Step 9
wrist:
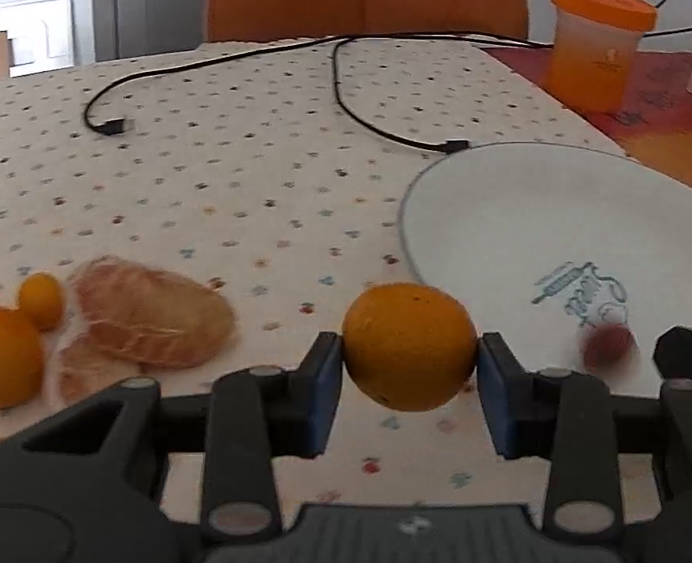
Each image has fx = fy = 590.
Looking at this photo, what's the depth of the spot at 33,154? 14.0 inches.
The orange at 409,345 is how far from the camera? 5.3 inches.
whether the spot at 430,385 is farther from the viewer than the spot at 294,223 No.
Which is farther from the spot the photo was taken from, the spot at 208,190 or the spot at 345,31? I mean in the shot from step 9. The spot at 345,31.
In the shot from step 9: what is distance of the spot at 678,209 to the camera 12.0 inches.
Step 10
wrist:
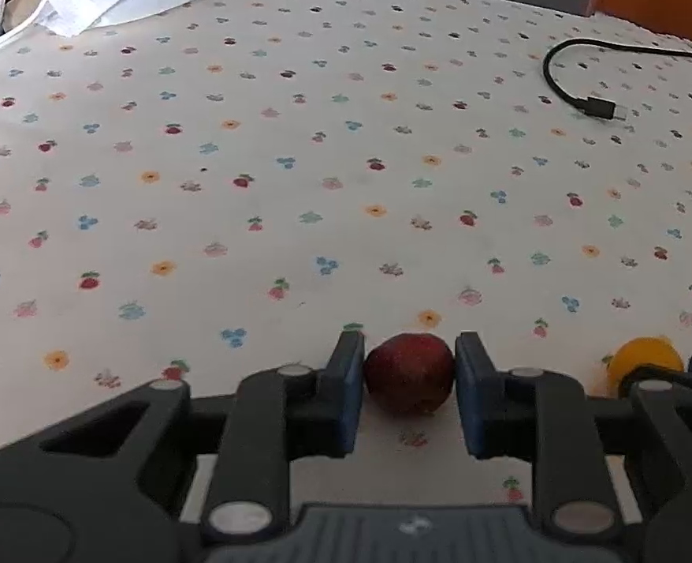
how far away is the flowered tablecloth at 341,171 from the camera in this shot 9.3 inches.
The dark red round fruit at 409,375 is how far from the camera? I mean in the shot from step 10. 5.6 inches.
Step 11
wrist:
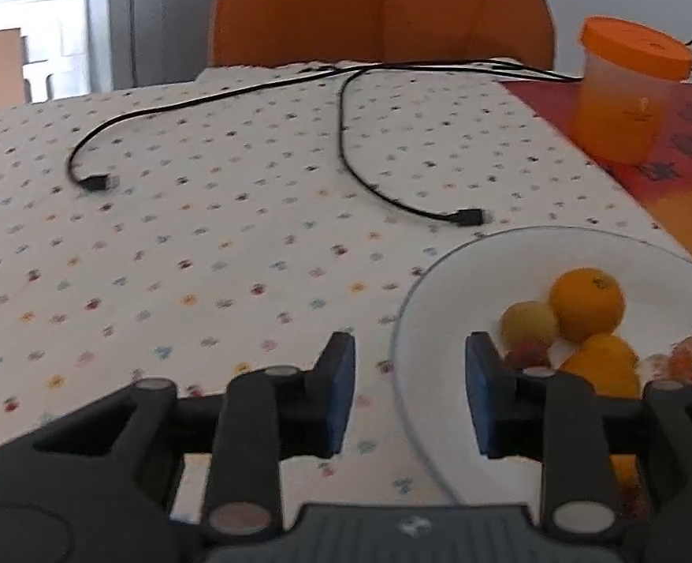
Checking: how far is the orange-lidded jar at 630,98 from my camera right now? 16.4 inches.
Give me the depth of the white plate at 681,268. 11.2 inches.
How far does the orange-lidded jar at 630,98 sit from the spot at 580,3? 29.5 inches.
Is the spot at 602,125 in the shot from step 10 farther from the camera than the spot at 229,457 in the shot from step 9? Yes.
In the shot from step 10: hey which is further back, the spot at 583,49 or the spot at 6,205 The spot at 583,49.
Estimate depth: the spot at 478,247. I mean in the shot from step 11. 11.2 inches.
